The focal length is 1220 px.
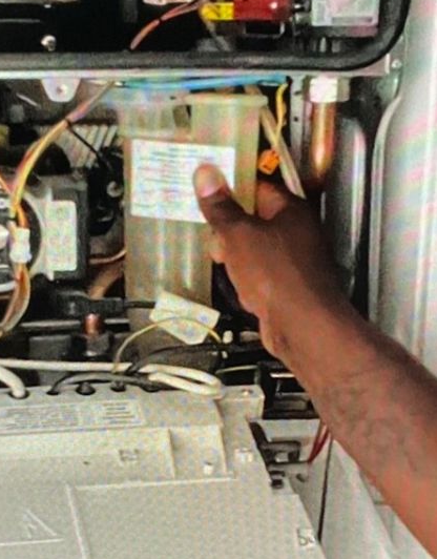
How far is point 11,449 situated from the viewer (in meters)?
0.92

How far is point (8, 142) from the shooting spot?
1001mm

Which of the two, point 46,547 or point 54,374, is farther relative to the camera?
point 54,374

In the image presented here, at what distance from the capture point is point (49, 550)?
2.76ft

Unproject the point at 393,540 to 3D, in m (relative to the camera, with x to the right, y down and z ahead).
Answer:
(0.16, 0.24, 1.15)

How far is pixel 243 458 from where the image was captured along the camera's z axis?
95 centimetres

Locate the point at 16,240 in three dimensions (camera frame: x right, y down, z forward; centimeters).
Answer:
(-16, -3, 96)

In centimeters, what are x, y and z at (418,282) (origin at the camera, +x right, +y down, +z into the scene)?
(17, 0, 106)

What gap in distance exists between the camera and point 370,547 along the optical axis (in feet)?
3.20

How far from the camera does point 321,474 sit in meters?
1.05

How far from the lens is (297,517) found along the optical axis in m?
0.89

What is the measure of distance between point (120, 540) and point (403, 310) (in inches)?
13.8

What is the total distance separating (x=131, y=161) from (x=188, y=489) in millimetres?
268

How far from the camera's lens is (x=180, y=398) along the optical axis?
3.21 ft

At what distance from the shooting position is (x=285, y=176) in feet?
3.36

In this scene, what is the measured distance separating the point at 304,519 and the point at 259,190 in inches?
11.1

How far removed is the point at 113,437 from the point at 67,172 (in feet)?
0.77

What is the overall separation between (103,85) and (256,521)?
0.36m

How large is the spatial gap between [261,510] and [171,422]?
0.10 metres

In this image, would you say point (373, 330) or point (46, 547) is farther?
point (373, 330)
